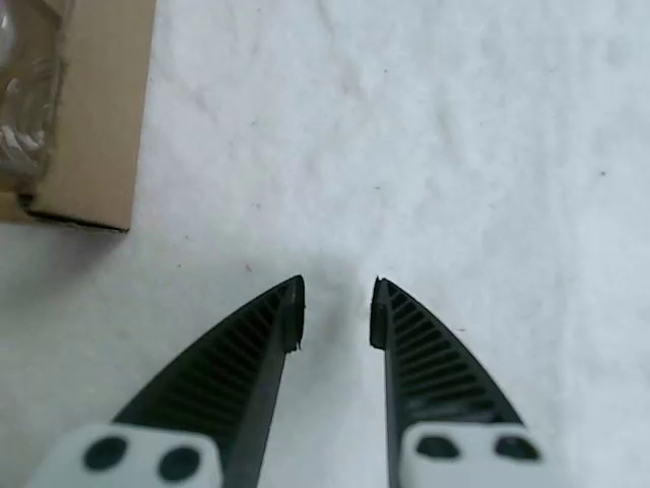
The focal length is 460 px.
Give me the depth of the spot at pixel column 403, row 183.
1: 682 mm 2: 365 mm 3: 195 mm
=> 3
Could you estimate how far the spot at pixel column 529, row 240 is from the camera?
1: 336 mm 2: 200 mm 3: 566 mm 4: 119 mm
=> 2
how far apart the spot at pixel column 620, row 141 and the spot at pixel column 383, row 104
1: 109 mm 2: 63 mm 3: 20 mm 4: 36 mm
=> 1
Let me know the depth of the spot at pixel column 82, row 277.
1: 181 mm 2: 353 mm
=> 1
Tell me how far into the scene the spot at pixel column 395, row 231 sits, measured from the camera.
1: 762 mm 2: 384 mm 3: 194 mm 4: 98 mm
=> 3
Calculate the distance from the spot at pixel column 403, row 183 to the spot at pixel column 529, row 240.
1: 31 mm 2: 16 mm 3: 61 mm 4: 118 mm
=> 3
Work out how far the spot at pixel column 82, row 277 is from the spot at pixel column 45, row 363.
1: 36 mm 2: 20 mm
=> 1
